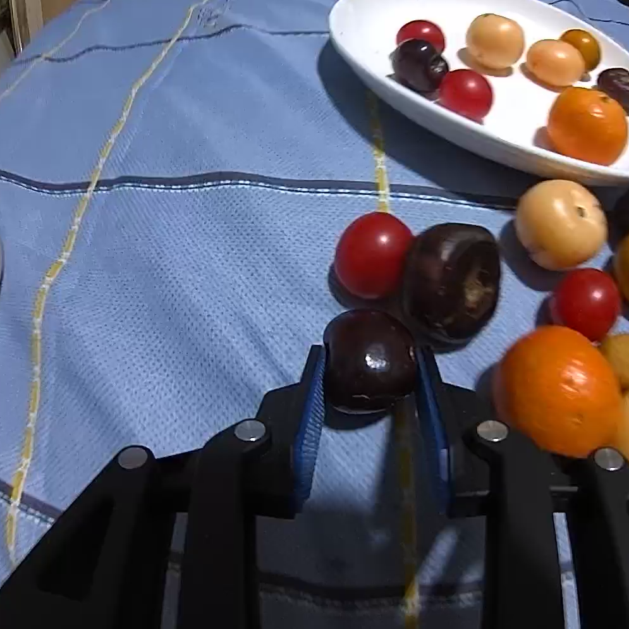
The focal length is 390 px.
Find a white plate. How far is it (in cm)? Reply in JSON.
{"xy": [366, 21], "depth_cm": 23.8}
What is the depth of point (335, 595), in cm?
9.1
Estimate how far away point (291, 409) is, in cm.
8.9
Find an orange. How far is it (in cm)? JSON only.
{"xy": [555, 386], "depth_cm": 9.7}
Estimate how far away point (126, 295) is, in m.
0.139
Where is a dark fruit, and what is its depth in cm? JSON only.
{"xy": [369, 349], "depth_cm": 11.0}
